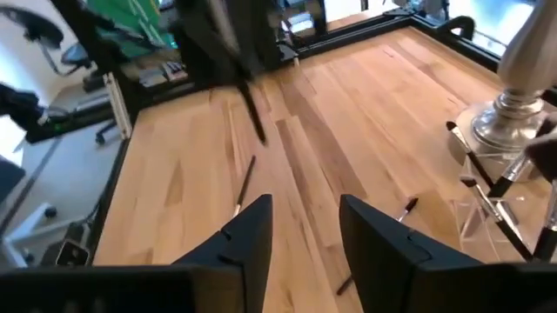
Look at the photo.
Prompt: Picture the gripper moving 0.3 m forward the way it points: would its fingertips end up short of the thin brush handle at 501,224?
Response: No

Prompt: The thin brush handle at 501,224 is the target. Which way does the dark-handled brush at 412,203 have to move in the image to reach it, right or left?
Response: Right

Prompt: Moving forward 0.3 m, would the gripper's fingertips stop short of the dark-handled brush at 412,203?
Response: No

